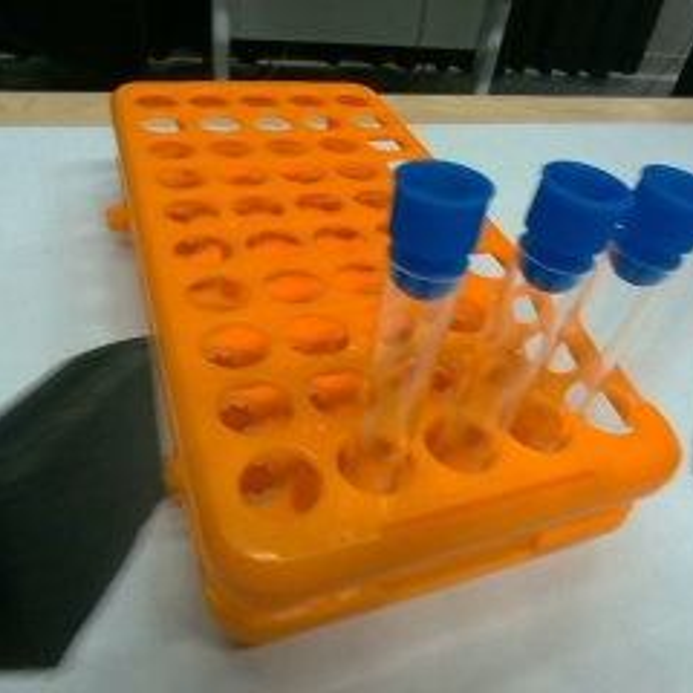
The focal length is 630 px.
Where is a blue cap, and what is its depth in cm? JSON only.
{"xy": [581, 203], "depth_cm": 10.1}
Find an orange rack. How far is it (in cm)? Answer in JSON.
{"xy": [258, 163], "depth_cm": 24.3}
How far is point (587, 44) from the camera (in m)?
2.390
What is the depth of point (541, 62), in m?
2.379
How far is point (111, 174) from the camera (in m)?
0.313
